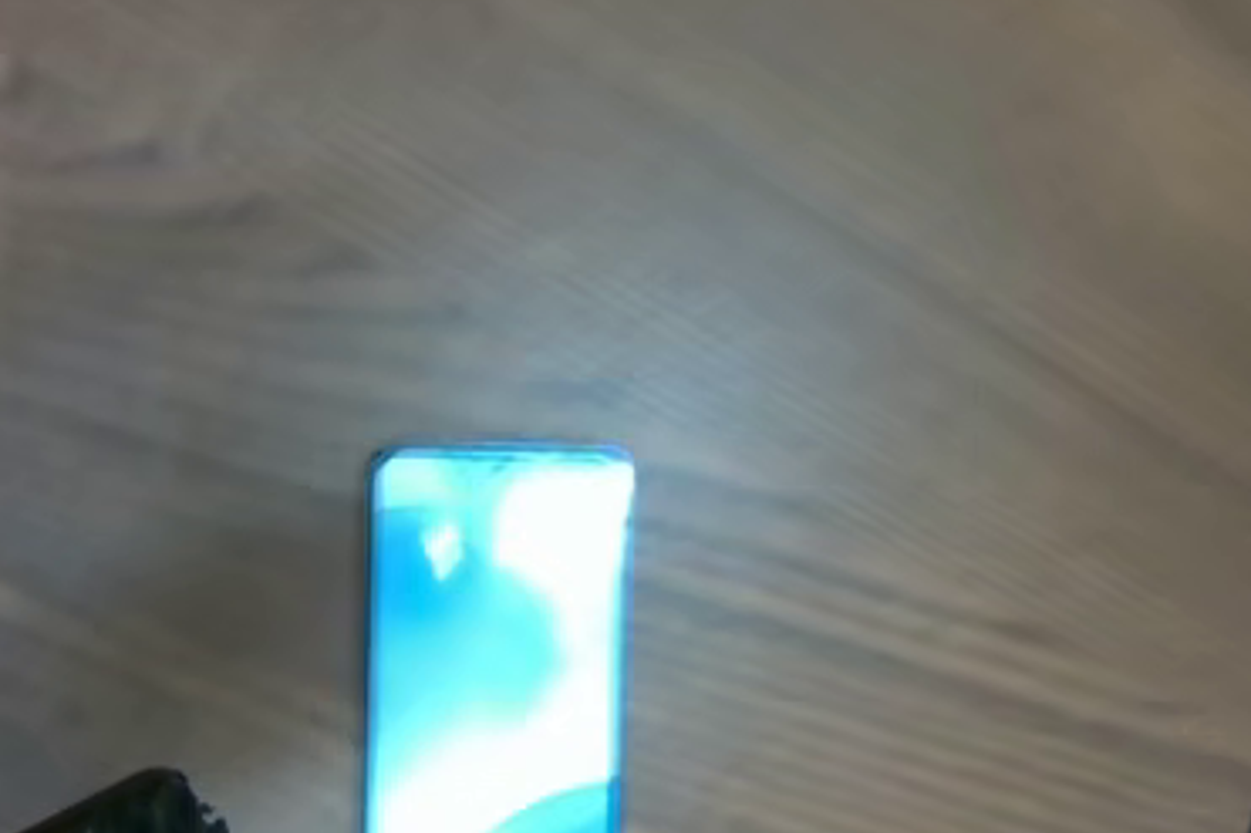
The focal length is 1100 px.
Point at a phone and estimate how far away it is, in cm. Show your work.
Pixel: (497, 517)
Endpoints: (369, 716), (622, 723)
Apparent size = √((622 - 369)² + (723 - 716)²) = 253 px
Actual size ≈ 7.4 cm
Distance = focal length × actual size / apparent size = 1100 × 7.4 / 253 = 32.2 cm
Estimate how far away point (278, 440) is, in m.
0.31
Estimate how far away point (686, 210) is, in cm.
35.8
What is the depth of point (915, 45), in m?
0.39
